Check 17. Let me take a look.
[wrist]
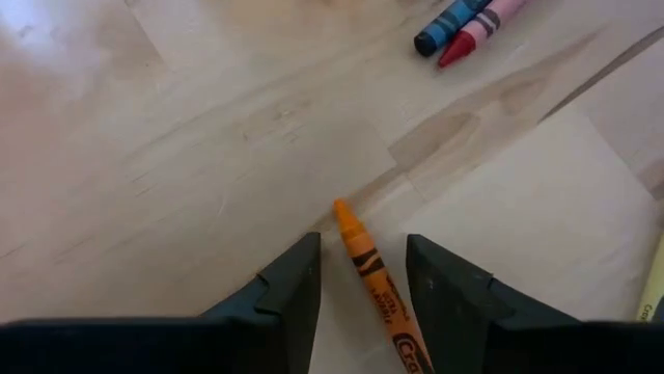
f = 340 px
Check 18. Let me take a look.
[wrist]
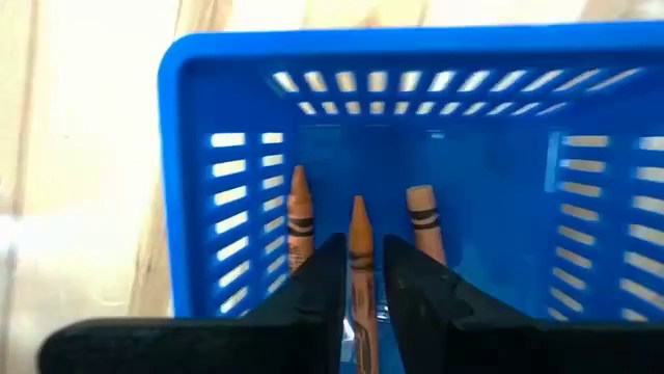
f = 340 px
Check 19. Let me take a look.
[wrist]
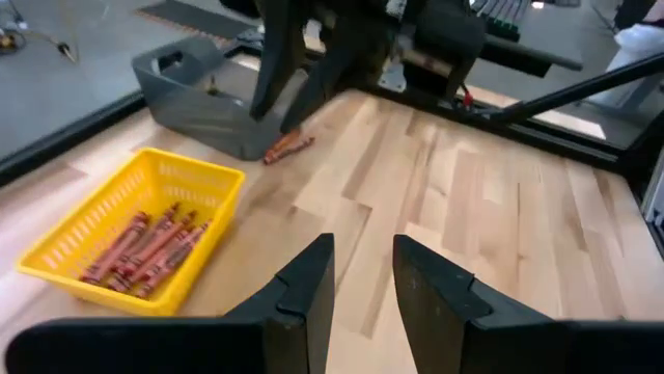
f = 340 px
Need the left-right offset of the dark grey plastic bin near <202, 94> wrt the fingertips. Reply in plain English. My estimate is 165 mm to the left.
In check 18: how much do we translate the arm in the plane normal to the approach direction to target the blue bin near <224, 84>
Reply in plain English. 34 mm to the left and 52 mm up to line up with the blue bin near <224, 84>.
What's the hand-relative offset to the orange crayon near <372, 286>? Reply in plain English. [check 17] The move is 2 mm to the right, 7 mm down and 10 mm back.
